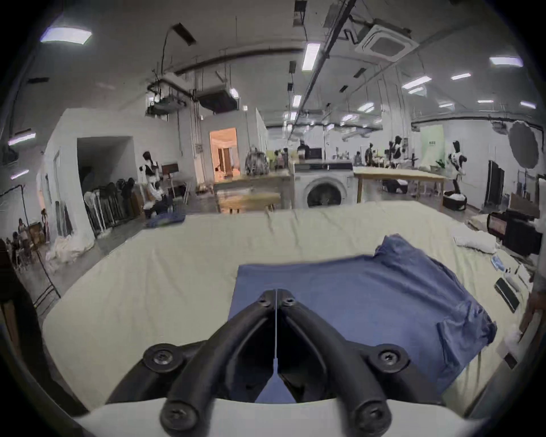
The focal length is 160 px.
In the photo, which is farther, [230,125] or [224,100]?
[230,125]

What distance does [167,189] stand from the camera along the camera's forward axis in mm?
4666

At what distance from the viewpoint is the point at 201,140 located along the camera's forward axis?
5.706m

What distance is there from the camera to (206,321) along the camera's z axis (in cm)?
29.3

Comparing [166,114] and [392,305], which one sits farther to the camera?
[166,114]

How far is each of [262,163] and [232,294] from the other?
57.43 inches

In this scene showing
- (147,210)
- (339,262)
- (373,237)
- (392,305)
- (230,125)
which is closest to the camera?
(392,305)

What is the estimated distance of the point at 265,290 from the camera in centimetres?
38.8

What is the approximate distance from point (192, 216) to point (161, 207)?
2749 mm

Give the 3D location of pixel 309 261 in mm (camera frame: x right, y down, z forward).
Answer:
(112, 133, 486)

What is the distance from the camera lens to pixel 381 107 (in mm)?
4714

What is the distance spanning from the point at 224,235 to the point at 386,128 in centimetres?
746.7

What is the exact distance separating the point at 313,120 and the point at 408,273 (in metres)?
8.269

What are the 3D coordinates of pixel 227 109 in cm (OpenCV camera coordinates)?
(-173.3, -418.0, 510.7)

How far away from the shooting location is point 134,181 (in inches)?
109.22

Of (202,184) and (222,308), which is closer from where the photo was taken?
(222,308)

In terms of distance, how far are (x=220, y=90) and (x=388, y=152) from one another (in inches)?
219.86

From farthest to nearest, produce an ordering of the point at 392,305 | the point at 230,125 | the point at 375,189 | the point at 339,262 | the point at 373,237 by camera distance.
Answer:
the point at 230,125, the point at 375,189, the point at 373,237, the point at 339,262, the point at 392,305

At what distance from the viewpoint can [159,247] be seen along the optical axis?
1.948 ft

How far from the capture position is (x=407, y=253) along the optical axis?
1.389 ft

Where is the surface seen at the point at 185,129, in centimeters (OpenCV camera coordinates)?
(-326.1, -332.5, 487.7)

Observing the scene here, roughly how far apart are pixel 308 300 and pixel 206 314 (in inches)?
9.43

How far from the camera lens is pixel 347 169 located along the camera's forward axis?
139.5 cm
